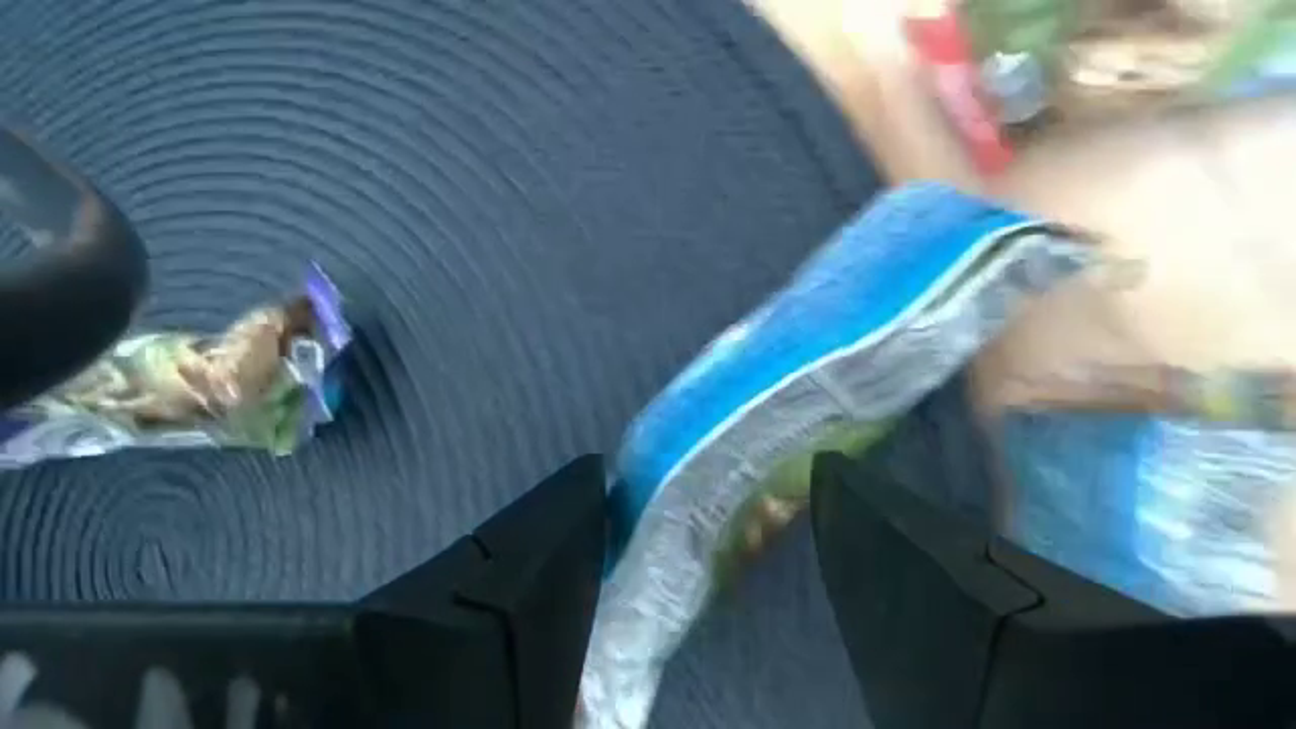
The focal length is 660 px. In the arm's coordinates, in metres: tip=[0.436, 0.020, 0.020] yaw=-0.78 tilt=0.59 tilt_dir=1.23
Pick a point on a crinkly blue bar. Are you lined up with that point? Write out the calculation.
Crinkly blue bar: pixel (811, 408)
Spot straight below the gripper: (713, 485)
Offset right in the picture ≈ 0.017 m
Offset up in the picture ≈ 0.013 m
Picture right, in the arm's axes = (cos(yaw), sin(yaw)) = (cos(-0.78), sin(-0.78)) = (0.711, -0.703)
Picture up, in the arm's axes = (-sin(yaw), cos(yaw)) = (0.703, 0.711)
Move = offset right × picture right + offset up × picture up = 0.017 × (0.711, -0.703) + 0.013 × (0.703, 0.711) = (0.021, -0.003) m
Goal = tip + move = (0.436, 0.020) + (0.021, -0.003) = (0.457, 0.017) m
Distance to move = √(0.021² + (-0.003)²) = 0.021 m
Lined up (within 0.02 m)? 0.021 ≥ 0.02, so no
